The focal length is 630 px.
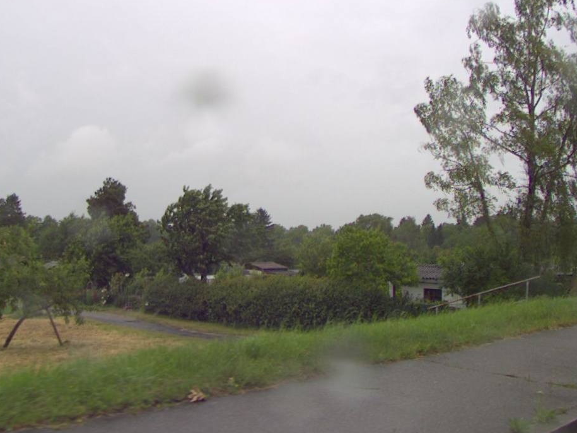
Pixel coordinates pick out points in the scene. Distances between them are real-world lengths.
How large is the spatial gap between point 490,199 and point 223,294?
13.7 metres

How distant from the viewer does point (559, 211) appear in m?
29.4

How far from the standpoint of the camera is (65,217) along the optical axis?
75.8 m

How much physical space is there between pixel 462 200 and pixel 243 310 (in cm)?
1425

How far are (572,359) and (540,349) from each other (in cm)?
71

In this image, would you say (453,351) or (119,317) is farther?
(119,317)

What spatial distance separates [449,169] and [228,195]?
38.3 feet

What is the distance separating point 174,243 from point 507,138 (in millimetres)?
16775

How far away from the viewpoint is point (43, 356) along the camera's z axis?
1597 cm

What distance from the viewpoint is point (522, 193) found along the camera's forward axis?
31.3m

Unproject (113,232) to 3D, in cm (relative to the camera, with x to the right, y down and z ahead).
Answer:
(-1334, 116, 4621)

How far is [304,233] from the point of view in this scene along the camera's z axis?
33123mm

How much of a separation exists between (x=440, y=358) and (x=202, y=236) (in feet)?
77.8

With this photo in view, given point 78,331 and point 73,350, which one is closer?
point 73,350

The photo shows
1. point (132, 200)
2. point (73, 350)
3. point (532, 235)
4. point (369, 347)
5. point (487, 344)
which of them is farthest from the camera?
point (132, 200)

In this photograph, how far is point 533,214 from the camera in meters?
32.0

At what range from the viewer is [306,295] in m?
24.2

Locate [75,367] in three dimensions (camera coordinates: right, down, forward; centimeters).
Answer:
(-508, 349, 1428)

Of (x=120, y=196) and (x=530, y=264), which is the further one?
(x=120, y=196)

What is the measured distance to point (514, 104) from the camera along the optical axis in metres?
28.8

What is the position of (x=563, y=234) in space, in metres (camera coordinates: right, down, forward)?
(12.59, 0.88, 32.01)

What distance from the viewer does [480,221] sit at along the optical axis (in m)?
33.4

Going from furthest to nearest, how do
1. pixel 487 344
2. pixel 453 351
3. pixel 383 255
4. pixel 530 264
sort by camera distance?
pixel 530 264 → pixel 383 255 → pixel 487 344 → pixel 453 351
